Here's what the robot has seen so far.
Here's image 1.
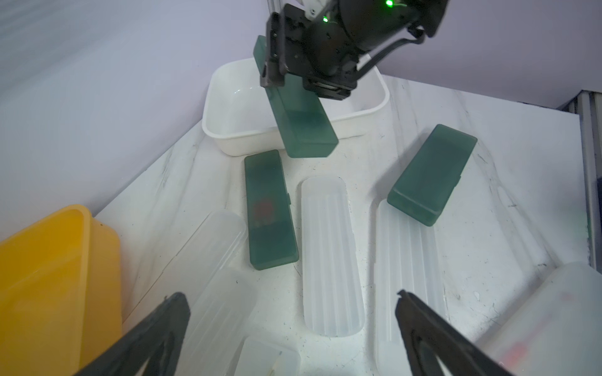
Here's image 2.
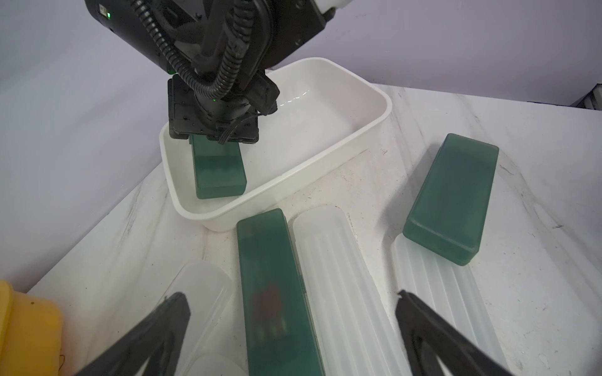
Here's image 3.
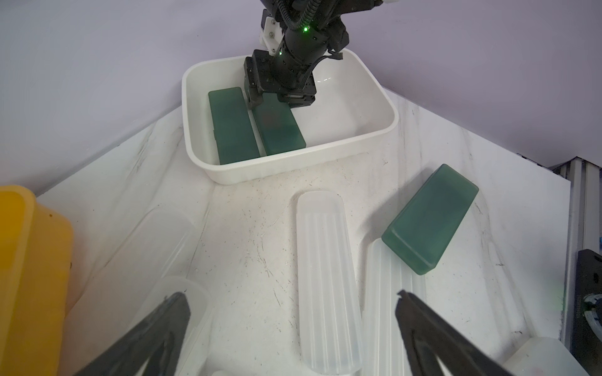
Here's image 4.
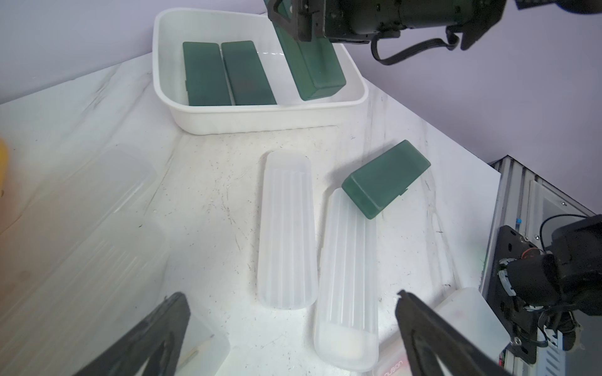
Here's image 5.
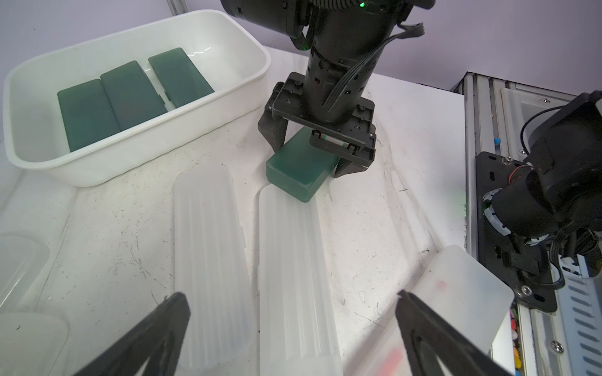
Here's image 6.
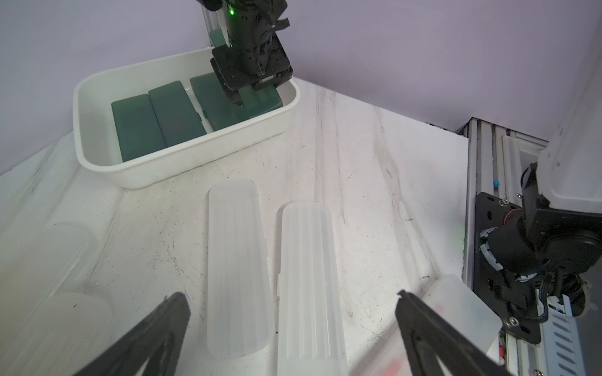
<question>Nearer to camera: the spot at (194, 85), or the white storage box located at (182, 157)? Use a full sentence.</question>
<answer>Checking the spot at (194, 85) against the white storage box located at (182, 157), the one with less depth is the white storage box located at (182, 157).</answer>
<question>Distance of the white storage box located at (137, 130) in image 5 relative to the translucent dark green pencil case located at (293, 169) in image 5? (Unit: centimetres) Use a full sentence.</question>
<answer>The distance from the translucent dark green pencil case located at (293, 169) in image 5 to the white storage box located at (137, 130) in image 5 is 19.9 centimetres.</answer>
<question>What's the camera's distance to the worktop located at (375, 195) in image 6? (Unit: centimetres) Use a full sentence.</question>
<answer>From where the picture was taken, the worktop located at (375, 195) in image 6 is about 36.3 centimetres away.</answer>
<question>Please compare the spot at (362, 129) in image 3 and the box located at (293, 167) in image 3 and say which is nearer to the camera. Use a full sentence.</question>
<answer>The spot at (362, 129) in image 3 and the box located at (293, 167) in image 3 differ in depth, and the closer of them is the box located at (293, 167) in image 3.</answer>
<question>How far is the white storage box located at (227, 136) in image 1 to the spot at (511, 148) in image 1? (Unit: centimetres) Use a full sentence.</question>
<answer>The straight-line distance between the white storage box located at (227, 136) in image 1 and the spot at (511, 148) in image 1 is 50.5 centimetres.</answer>
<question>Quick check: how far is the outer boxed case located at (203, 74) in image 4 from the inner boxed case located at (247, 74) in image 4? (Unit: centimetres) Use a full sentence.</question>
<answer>The outer boxed case located at (203, 74) in image 4 and the inner boxed case located at (247, 74) in image 4 are 8.0 centimetres apart.</answer>
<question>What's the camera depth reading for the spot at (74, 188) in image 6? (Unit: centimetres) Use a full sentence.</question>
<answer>The distance between the lens and the spot at (74, 188) in image 6 is 34.2 centimetres.</answer>
